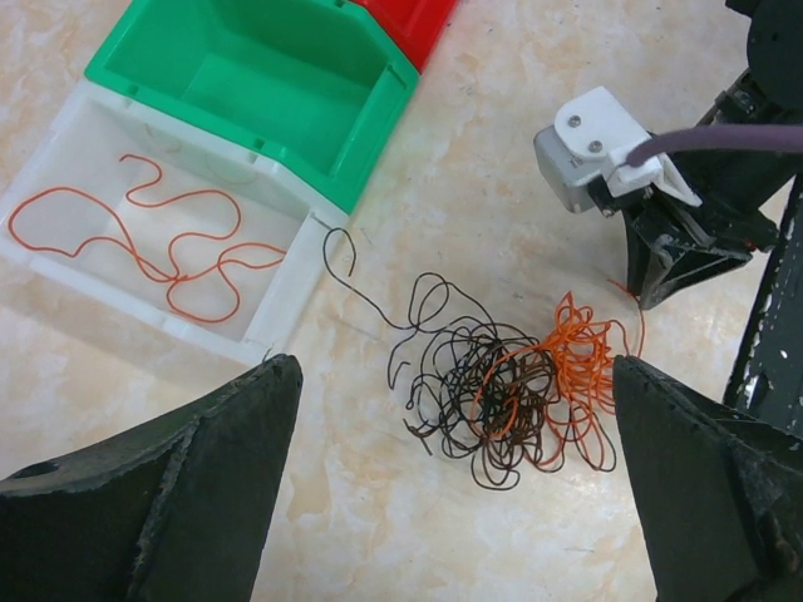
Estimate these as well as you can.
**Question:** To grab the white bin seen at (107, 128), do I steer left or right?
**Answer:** left

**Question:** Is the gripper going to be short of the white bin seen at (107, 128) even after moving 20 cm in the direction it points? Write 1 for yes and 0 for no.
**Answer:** 1

